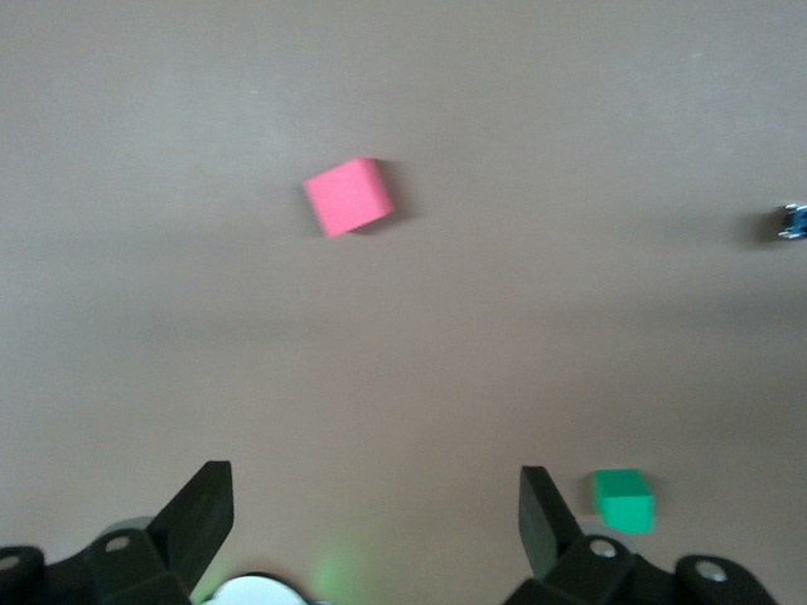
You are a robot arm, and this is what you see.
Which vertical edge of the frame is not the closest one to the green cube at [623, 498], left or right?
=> left
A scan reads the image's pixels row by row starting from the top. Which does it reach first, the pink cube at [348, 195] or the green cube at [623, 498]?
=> the pink cube
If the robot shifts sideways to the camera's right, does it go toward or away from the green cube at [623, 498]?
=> toward
